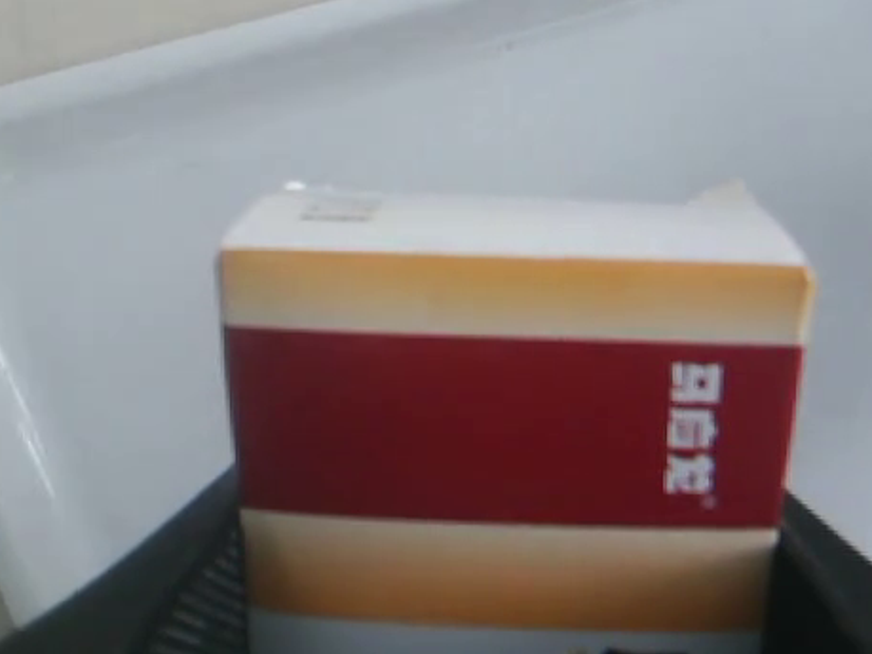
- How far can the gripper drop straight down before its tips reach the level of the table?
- about 0.100 m
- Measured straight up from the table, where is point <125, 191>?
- about 0.000 m
